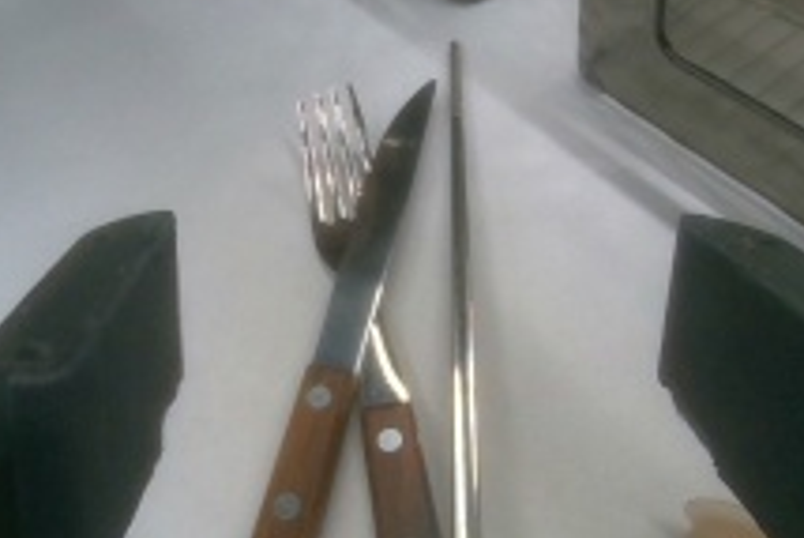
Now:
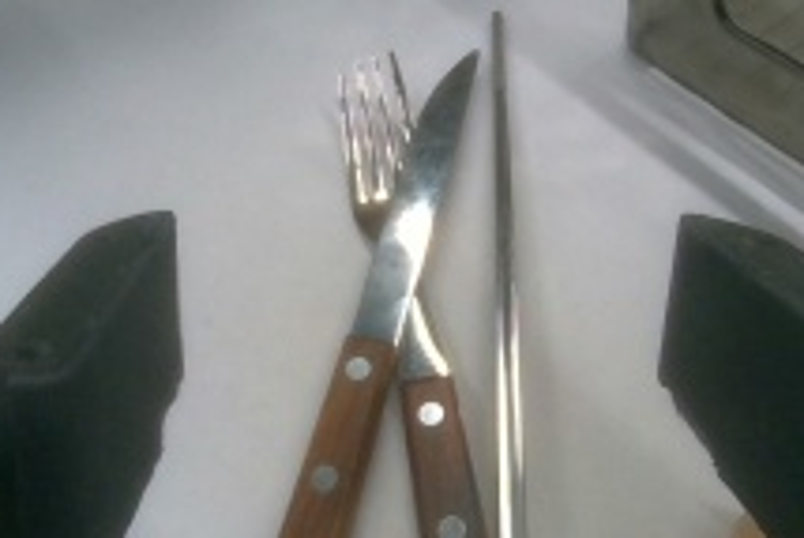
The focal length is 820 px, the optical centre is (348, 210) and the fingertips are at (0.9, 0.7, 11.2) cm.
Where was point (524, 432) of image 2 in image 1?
[480, 454]
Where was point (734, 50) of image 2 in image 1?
[678, 79]
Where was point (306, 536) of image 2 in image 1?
out of view
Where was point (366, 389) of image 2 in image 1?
[327, 417]
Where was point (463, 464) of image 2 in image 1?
[422, 488]
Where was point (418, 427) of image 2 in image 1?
[378, 453]
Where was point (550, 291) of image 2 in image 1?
[505, 315]
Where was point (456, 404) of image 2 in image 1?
[414, 430]
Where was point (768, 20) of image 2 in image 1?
[708, 50]
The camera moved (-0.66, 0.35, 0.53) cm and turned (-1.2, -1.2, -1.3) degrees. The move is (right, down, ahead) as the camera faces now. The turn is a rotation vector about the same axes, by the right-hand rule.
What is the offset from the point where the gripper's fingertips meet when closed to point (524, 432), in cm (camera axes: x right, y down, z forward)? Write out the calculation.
In image 1: (480, 454)
Lens distortion: small
Corrected for the turn = (480, 454) rotated by (1.2, 1.2, 1.3) degrees = (491, 439)
Disparity in x = 491 - 524 = -33 px
Pixels from centre = 491 - 348 = 143 px
Depth = (focal length · move right - pixels from centre · move ahead) / disparity = (820 · (-0.66) - 143 · 0.53) / (-33) = (-541.2 - 75.79) / (-33) = -616.99 / (-33) = 18.7 cm
Right of the camera = (x - centre x) · depth / focal length = (524 - 348) · 18.7 / 820 = 4.0 cm
Down from the camera = (y - centre y) · depth / focal length = (432 - 210) · 18.7 / 820 = 5.1 cm
From the fingertips = (right, down, depth) - fingertips = (4.0, 5.1, 18.7) - (0.9, 0.7, 11.2) = (3.1, 4.4, 7.5) cm
Between the fingers? no
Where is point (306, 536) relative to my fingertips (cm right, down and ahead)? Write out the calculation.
In image 1: out of view, so can't triangulate
Depth ≈ 17.5 cm
Right of the camera = (x - centre x) · depth / focal length = (306 - 348) · 17.5 / 820 = -0.9 cm
Down from the camera = (y - centre y) · depth / focal length = (536 - 210) · 17.5 / 820 = 7.0 cm
From the fingertips = (right, down, depth) - fingertips = (-0.9, 7.0, 17.5) - (0.9, 0.7, 11.2) = (-1.8, 6.3, 6.3) cm
Between the fingers? no
